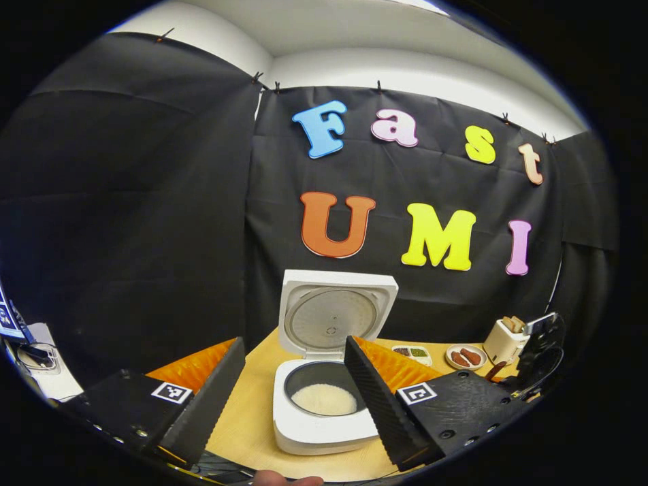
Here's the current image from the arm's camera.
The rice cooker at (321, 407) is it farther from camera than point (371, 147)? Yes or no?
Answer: No
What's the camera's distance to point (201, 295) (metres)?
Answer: 0.696
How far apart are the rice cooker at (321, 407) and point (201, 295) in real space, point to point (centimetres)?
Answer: 60.9
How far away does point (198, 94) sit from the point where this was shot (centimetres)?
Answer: 53.5
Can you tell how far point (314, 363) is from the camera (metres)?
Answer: 0.401
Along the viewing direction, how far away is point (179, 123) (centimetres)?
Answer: 51.4
